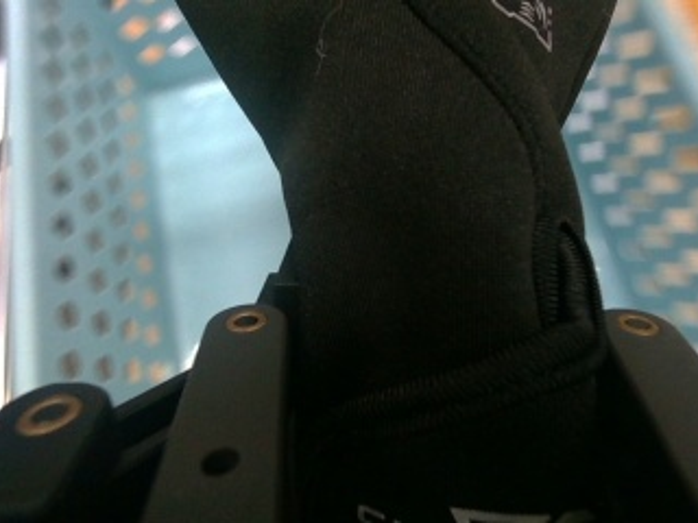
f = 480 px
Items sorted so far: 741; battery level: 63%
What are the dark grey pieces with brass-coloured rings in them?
They are parts of the gripper.
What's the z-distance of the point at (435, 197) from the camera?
Around 70 millimetres.
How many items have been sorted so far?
So far, 741 items have been sorted.
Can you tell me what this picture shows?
A gripper is at a black fabric item with stitched edges and pale printed markings, with a light blue plastic basket with holes in its sides behind it.
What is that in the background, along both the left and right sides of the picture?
A light blue plastic basket
